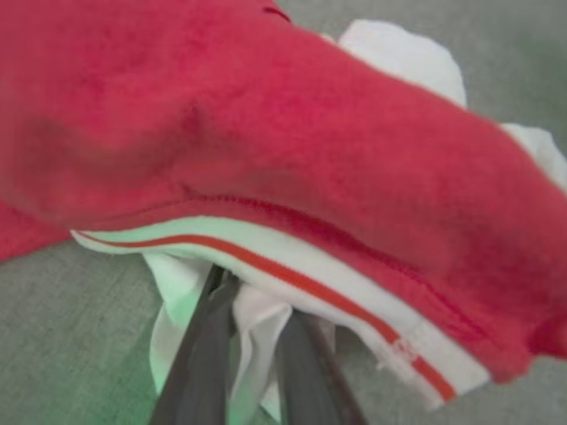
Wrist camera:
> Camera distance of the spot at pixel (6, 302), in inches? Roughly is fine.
4
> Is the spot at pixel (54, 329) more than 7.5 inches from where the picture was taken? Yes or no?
no
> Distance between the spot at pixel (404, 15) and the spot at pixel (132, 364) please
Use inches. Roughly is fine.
10
